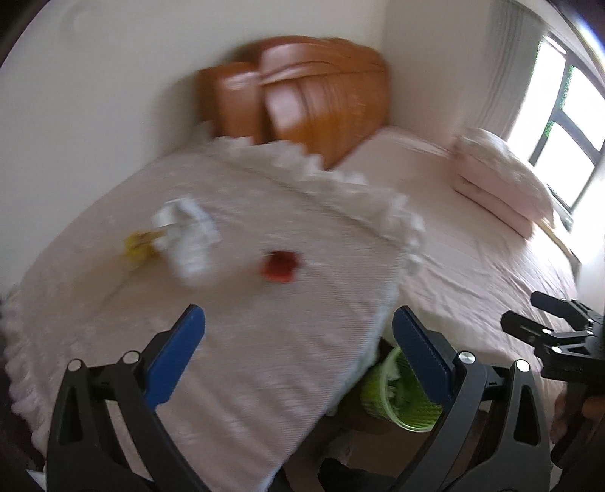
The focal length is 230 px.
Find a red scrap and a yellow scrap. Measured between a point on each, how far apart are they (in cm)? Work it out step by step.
Red scrap: pixel (280, 266), depth ≈ 26.4 cm
Yellow scrap: pixel (137, 246), depth ≈ 26.1 cm
Offset in the image plane ≈ 19.8 cm
Depth offset = 26.4 − 26.1 = 0.3 cm
Distance = √(offset in the image plane² + depth offset²) = √(19.8² + 0.3²) = 19.8 cm
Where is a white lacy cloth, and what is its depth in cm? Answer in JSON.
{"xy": [265, 341], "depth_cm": 23.4}
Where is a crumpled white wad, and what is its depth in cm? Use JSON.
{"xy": [189, 238], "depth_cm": 25.4}
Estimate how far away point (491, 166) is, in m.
0.809
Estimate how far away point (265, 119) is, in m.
0.576
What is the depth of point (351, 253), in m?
0.312
